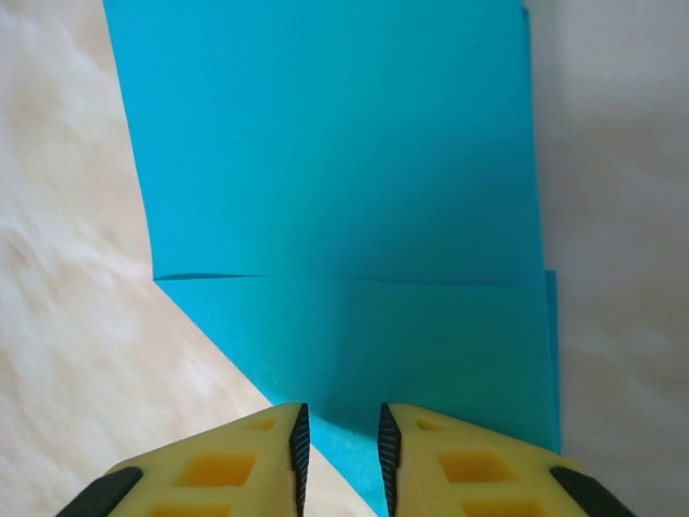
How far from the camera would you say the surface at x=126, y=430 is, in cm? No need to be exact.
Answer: The camera is 14 centimeters from the surface at x=126, y=430.
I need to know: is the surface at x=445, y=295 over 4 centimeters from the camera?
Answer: Yes
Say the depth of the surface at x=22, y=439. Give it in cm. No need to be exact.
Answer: The surface at x=22, y=439 sits about 18 centimeters away.
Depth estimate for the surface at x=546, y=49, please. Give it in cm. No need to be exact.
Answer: Its depth is about 7 centimeters.
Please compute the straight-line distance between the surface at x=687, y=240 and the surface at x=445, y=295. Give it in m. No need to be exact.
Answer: Looks like 0.04 meters.
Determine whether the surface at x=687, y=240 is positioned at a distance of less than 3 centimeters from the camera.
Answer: No
